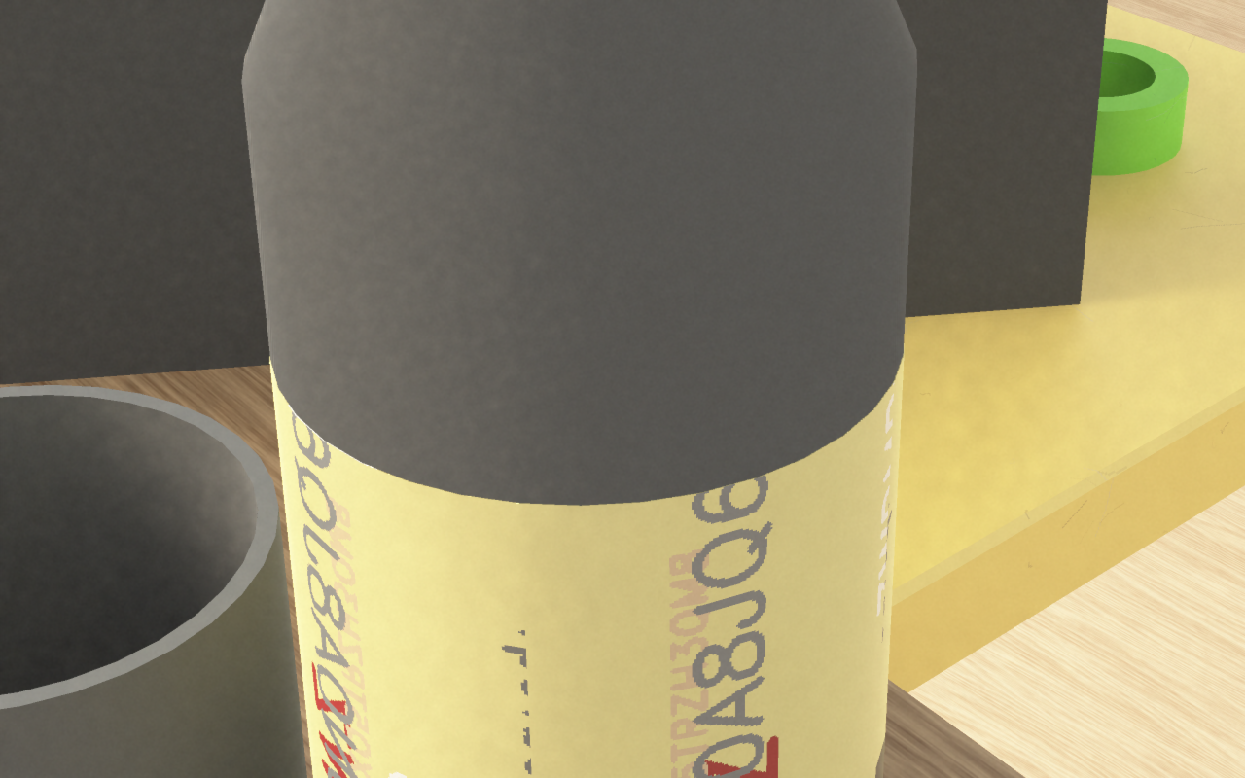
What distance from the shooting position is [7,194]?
1.831 ft

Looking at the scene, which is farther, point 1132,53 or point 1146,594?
point 1146,594

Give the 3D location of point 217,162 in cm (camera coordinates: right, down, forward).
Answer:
(-9.2, -5.1, 56.0)

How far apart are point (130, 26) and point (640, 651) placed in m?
0.306

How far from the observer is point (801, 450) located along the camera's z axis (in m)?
0.273

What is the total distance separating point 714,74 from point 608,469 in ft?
0.145

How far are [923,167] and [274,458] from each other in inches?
6.52

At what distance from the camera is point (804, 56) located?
0.255 meters

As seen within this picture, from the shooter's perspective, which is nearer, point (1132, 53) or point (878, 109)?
point (878, 109)

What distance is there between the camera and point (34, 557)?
0.404m

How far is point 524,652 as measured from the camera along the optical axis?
27.7cm

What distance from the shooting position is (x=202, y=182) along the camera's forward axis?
22.14 inches

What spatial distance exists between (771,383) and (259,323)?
333 mm

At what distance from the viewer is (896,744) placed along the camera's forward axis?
465 mm

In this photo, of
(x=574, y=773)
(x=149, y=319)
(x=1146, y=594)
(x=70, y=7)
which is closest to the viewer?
(x=574, y=773)

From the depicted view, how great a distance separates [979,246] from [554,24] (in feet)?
1.188

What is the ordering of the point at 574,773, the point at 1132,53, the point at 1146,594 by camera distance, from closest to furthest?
1. the point at 574,773
2. the point at 1132,53
3. the point at 1146,594

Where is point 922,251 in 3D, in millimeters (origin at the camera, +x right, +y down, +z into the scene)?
(72, -33, 594)

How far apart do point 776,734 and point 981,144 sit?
12.32 inches

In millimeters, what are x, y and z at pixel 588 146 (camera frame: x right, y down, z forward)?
(-3, -24, 247)

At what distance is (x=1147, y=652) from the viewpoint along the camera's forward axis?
1555 millimetres

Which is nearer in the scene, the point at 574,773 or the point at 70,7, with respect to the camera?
the point at 574,773

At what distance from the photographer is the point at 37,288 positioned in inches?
22.48
